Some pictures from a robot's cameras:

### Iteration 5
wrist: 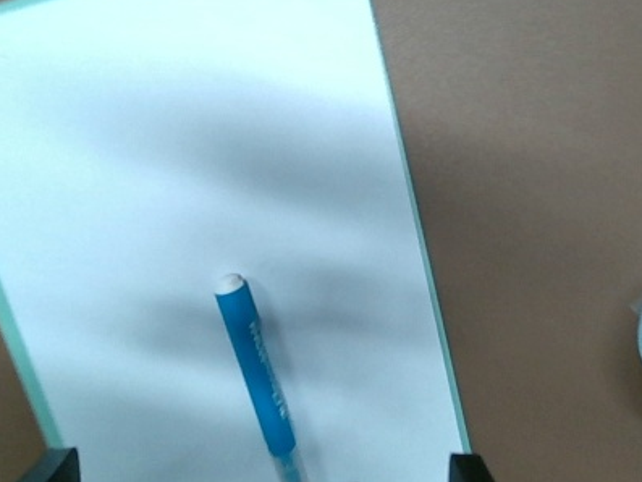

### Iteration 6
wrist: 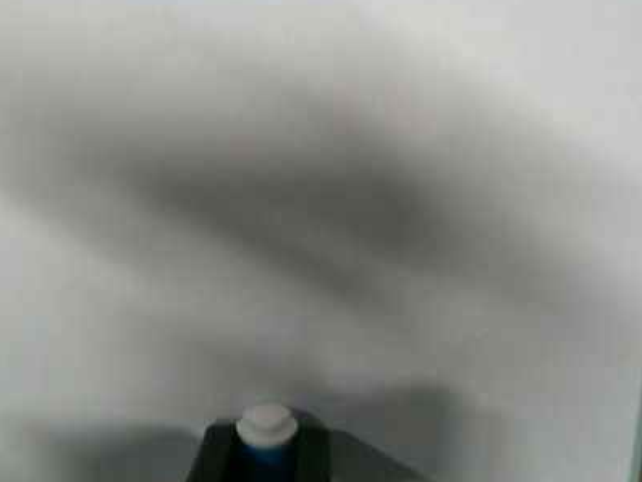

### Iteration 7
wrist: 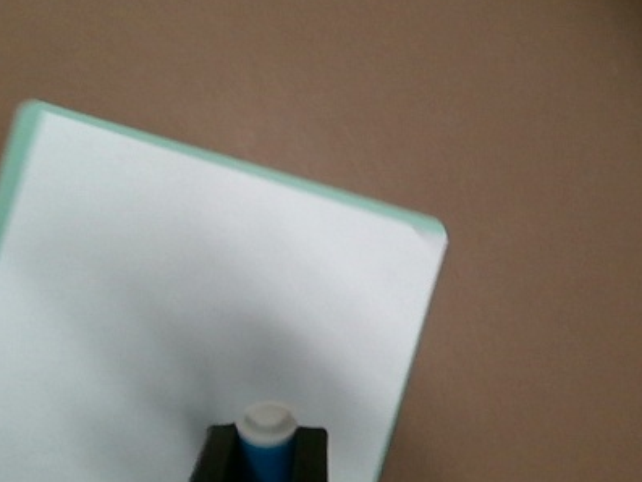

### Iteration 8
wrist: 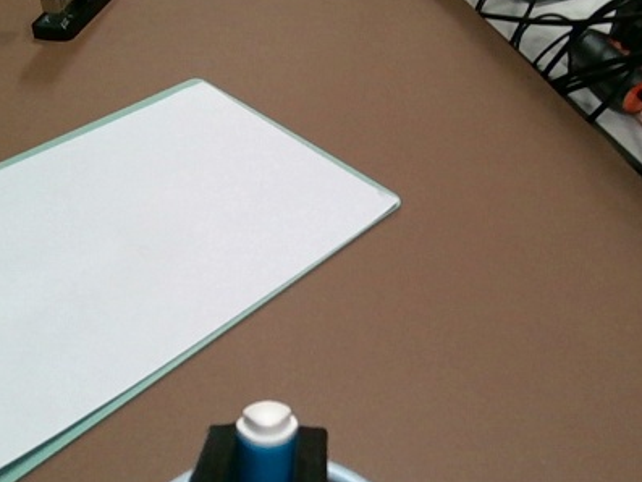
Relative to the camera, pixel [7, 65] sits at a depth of 0.53 meters.
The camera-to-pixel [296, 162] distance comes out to 0.44 meters.
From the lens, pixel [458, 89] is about 0.52 meters away.
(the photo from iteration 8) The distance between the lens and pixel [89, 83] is 0.51 meters.
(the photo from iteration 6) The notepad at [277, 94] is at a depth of 0.14 meters.
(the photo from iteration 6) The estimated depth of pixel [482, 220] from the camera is 0.15 meters.
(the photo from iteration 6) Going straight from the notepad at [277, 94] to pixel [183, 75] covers 0.02 meters.
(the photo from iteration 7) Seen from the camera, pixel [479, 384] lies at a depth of 0.32 meters.
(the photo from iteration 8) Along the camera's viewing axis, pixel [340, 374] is 0.31 meters out.
